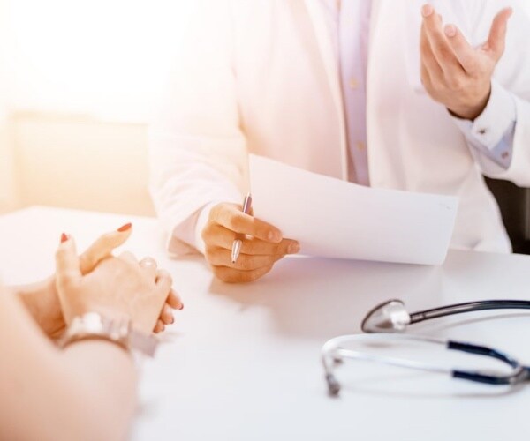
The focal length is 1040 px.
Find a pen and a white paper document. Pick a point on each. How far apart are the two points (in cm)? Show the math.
Pen: pixel (238, 237), depth: about 141.5 cm
White paper document: pixel (351, 215), depth: about 136.5 cm
Gap across the image: about 15.2 cm
Depth gap = 141.5 - 136.5 = 5.0 cm
Total distance = sqrt(gap across the image^2 + depth gap^2) = sqrt(15.2^2 + 5.0^2) = 16.0 cm
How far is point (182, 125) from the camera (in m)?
1.75
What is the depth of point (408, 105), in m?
1.74
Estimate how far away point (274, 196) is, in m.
1.35
